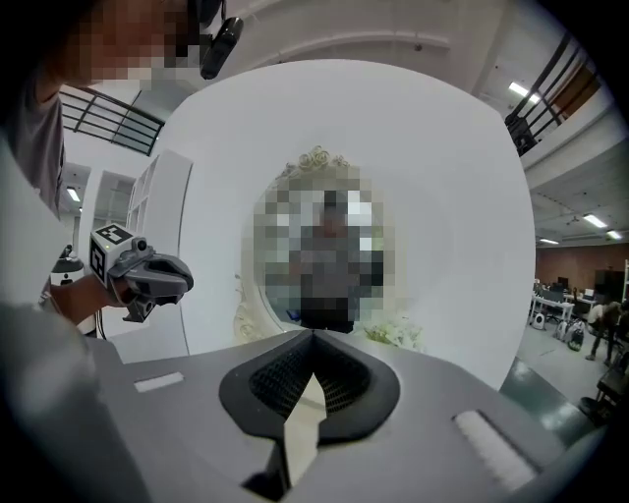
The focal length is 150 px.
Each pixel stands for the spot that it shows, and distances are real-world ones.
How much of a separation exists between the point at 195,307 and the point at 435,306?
3.647 feet

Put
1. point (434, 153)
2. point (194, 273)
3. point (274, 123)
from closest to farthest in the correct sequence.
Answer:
point (434, 153), point (274, 123), point (194, 273)

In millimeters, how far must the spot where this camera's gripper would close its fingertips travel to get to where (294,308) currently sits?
444

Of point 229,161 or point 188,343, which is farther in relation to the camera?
point 188,343

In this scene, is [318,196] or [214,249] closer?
[318,196]

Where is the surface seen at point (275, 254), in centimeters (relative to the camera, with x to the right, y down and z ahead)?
(-14.6, 1.0, 53.5)

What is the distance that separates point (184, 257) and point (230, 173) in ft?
1.930

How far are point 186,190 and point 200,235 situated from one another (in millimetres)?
430

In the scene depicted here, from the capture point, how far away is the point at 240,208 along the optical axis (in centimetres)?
57.0

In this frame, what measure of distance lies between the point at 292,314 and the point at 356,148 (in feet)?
2.056

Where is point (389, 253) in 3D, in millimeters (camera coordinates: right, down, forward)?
(210, 4, 394)

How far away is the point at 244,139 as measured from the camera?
59.0cm

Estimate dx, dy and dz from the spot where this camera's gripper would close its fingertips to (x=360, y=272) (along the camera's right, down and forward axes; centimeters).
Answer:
(14.6, 1.0, 34.0)

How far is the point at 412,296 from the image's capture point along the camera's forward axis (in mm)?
372

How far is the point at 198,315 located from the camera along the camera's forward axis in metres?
0.678

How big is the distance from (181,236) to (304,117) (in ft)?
3.184

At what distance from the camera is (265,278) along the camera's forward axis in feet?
1.802

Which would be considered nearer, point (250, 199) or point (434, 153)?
point (434, 153)

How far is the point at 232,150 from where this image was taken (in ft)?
2.010

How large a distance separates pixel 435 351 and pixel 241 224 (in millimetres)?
838

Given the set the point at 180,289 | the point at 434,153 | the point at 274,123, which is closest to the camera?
the point at 180,289

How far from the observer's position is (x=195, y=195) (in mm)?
711

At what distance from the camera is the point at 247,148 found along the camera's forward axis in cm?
57.6

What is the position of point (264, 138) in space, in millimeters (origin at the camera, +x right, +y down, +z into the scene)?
(-225, -510, 546)

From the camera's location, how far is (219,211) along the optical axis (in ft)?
2.016

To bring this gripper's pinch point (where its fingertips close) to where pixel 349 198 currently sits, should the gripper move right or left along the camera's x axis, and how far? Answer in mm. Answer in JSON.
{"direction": "right", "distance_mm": 115}

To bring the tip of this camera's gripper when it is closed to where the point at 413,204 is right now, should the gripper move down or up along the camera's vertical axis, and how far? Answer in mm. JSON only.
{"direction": "up", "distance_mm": 194}
